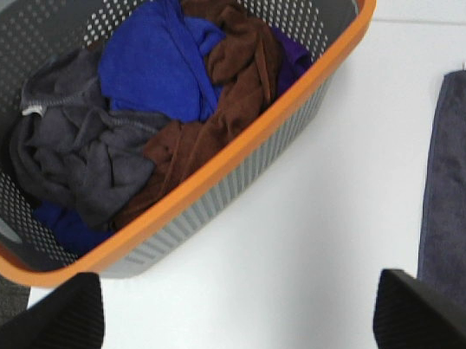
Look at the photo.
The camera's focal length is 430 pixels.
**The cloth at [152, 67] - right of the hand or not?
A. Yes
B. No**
B.

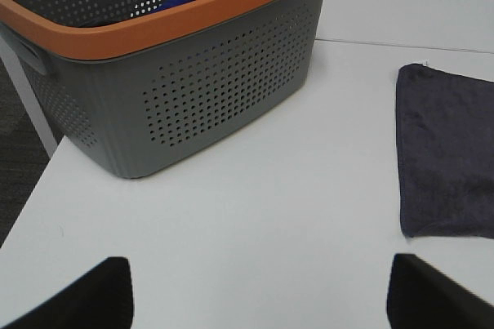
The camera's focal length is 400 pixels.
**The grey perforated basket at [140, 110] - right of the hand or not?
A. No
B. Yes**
A.

